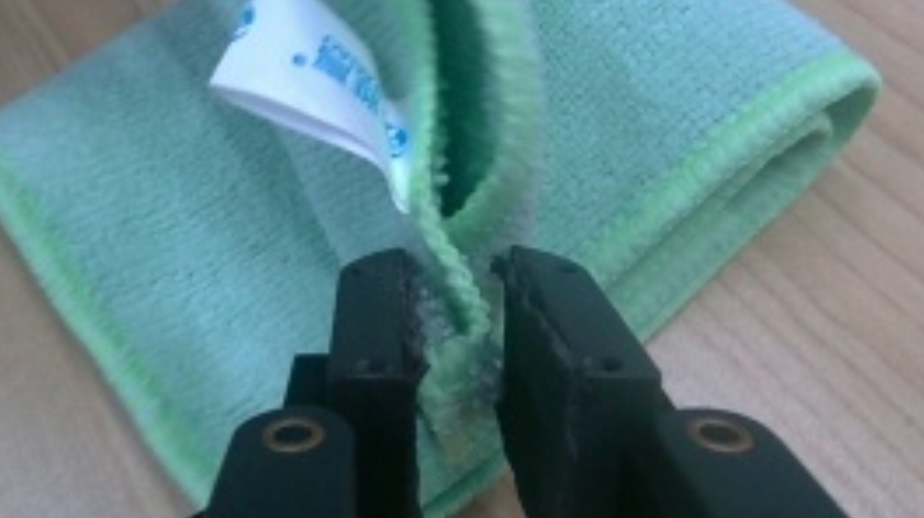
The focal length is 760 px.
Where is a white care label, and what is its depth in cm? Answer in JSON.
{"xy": [295, 68], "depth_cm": 8.3}
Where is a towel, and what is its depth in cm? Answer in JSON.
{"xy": [631, 103], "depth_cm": 12.2}
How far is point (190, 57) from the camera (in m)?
0.15
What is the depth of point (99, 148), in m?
0.15
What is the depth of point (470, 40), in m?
0.08
